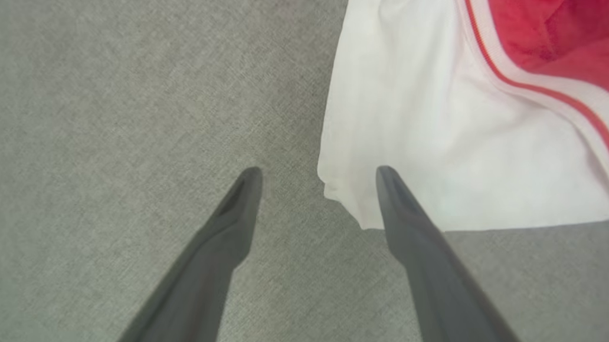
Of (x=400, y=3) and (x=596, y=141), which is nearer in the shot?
(x=596, y=141)

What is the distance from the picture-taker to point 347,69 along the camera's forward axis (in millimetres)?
146

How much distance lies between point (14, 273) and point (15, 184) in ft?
0.187

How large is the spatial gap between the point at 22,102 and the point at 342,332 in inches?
9.46

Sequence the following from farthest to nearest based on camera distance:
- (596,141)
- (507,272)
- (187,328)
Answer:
(507,272), (596,141), (187,328)

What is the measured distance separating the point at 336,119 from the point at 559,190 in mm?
100

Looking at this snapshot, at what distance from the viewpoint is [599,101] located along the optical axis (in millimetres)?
92

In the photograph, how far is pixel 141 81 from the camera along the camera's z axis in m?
0.169

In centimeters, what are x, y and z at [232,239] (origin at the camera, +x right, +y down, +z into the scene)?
(-2.0, 1.9, 8.5)

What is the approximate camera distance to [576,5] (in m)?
0.117

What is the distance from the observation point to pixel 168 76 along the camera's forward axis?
0.166 meters

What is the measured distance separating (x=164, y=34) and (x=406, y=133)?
5.67 inches

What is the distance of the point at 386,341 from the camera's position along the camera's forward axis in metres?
0.164

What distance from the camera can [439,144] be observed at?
126 millimetres

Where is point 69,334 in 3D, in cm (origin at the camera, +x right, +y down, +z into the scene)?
(-14.5, 10.1, 18.8)

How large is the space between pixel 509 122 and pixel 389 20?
2.86 inches

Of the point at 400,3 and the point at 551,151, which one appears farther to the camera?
the point at 400,3

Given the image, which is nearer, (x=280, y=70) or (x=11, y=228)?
(x=280, y=70)

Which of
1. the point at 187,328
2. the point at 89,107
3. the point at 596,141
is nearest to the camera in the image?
the point at 187,328

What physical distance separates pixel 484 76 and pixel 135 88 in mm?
187

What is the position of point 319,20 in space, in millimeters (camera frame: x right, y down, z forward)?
(8, -81, 150)

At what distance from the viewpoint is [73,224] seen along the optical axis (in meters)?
0.182

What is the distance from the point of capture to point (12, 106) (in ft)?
0.616
